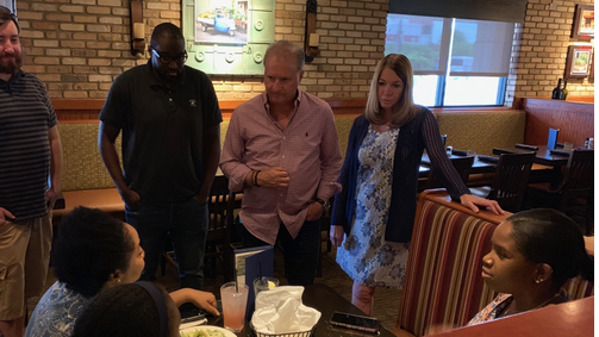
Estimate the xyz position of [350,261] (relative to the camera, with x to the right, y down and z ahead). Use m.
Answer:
(0.25, 0.46, 2.56)

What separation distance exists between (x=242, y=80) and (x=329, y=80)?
3.29ft

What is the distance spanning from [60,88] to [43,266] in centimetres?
224

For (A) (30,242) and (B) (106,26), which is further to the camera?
(B) (106,26)

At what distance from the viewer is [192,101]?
254 centimetres

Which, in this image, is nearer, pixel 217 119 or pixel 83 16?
pixel 217 119

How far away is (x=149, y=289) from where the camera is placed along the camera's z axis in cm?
118

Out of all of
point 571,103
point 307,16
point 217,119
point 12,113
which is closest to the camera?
point 12,113

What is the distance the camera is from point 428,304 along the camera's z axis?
7.30ft

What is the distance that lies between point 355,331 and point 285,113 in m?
1.16

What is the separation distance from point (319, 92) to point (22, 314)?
384 cm

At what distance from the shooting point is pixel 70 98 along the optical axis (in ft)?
14.0

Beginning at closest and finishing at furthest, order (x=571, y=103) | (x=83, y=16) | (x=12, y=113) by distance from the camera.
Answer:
(x=12, y=113)
(x=83, y=16)
(x=571, y=103)

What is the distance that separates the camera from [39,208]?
2292 mm

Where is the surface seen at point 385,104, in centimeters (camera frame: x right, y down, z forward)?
(37, -28, 236)

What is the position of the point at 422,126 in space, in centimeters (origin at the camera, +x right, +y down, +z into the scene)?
(53, -18, 233)

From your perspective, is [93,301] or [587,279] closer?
[93,301]

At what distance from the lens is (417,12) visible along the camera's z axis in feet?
19.9

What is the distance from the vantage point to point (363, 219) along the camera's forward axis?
2463mm

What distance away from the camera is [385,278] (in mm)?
2448

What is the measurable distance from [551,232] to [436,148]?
86cm

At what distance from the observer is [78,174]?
14.0 feet

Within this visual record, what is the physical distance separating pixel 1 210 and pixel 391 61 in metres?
1.80
